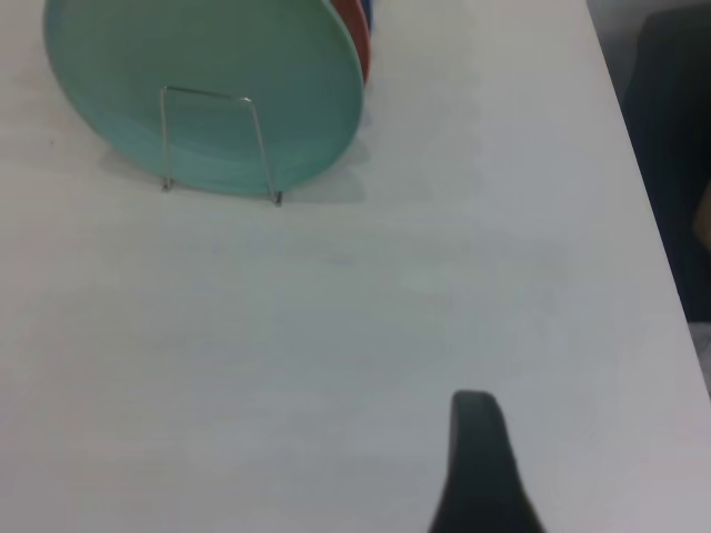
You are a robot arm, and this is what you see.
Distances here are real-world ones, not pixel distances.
* **Distance (the spot at pixel x=646, y=368, the spot at pixel x=408, y=22):** 0.37 meters
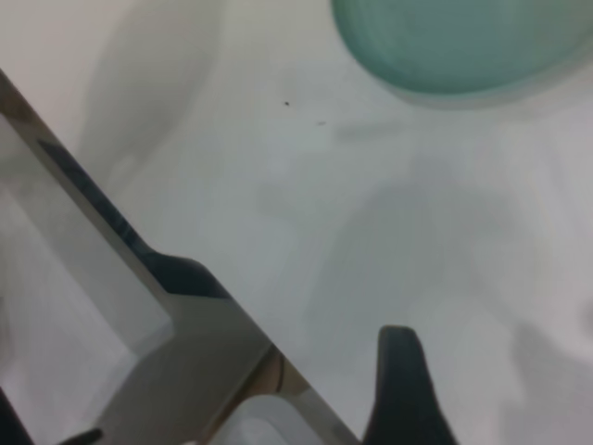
* **Distance (the spot at pixel x=372, y=330, the spot at pixel x=47, y=287):** 0.80 meters
